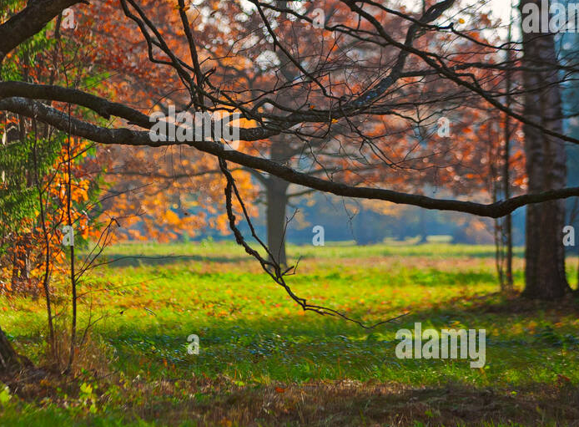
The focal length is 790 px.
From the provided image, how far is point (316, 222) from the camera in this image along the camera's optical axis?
7589cm

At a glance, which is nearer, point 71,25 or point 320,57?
point 320,57

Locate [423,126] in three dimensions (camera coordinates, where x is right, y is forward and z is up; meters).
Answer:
(1.26, 7.70, 0.83)

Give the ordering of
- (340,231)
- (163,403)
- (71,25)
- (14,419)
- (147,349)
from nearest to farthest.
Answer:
(14,419) < (163,403) < (147,349) < (71,25) < (340,231)

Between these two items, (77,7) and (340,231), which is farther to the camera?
(340,231)

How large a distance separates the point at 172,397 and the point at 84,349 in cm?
110

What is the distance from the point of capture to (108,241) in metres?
8.88

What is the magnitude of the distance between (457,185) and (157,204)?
9712 millimetres

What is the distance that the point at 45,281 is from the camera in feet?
23.7

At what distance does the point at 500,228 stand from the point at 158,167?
10794mm

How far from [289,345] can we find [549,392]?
4118 mm

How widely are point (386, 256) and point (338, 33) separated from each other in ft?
101

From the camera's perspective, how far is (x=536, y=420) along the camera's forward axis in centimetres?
734

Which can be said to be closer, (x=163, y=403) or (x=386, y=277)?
(x=163, y=403)

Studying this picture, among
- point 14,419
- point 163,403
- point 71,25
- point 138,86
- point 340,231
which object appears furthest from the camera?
point 340,231

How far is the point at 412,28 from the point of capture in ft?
22.3

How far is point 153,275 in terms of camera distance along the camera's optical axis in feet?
70.6

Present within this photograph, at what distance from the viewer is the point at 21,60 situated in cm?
1309

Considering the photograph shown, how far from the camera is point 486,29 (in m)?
7.12

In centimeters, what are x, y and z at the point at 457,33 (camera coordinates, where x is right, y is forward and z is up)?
(134, 651, 144)

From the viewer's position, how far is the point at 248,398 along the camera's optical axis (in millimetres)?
7673

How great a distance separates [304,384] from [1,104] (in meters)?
4.33

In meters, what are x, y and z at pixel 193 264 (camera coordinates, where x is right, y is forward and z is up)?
(-3.18, 26.33, -1.69)
